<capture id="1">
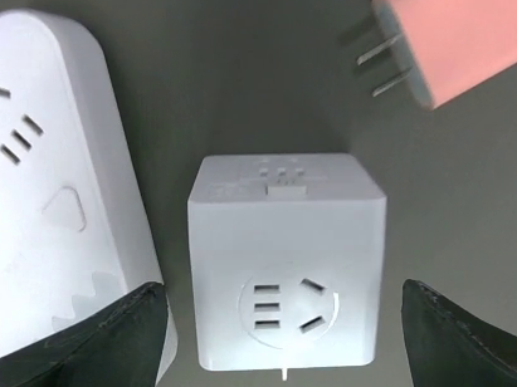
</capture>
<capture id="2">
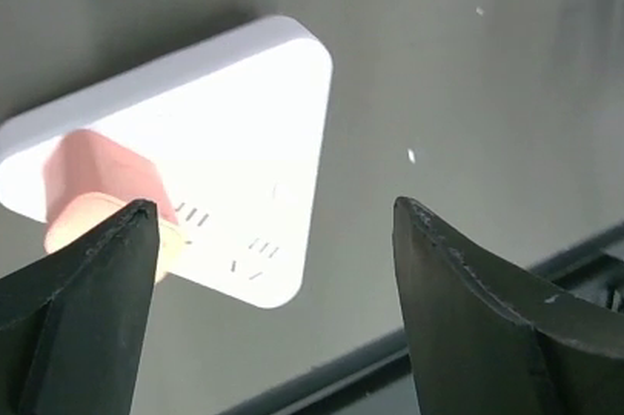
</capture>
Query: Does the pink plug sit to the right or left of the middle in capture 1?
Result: right
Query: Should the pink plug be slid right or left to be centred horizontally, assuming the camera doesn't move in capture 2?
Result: right
